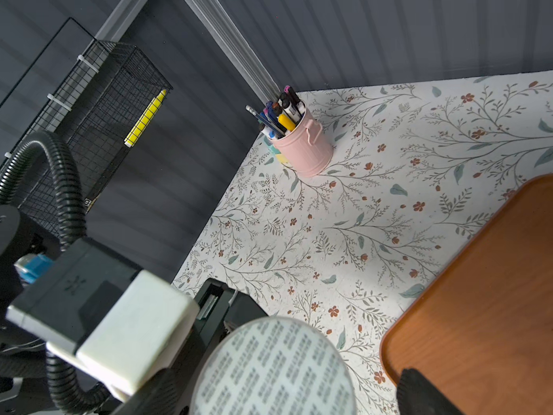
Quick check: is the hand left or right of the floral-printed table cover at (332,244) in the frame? Left
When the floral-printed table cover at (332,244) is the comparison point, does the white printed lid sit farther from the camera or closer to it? Closer
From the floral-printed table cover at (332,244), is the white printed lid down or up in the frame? Down
